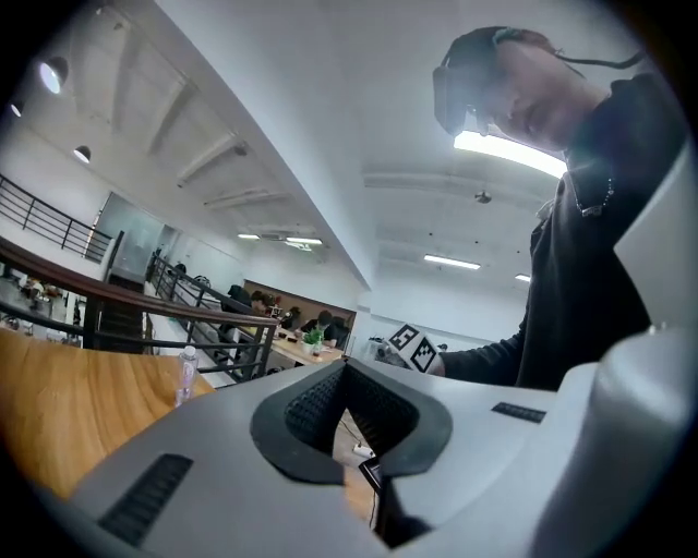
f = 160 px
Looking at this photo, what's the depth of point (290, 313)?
516.5cm.
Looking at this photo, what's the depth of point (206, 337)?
162.8cm.
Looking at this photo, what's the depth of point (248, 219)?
515.0cm.
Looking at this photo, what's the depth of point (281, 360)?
231.7cm.
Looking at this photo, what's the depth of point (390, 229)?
363.5cm.
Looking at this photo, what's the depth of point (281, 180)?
123.7cm.
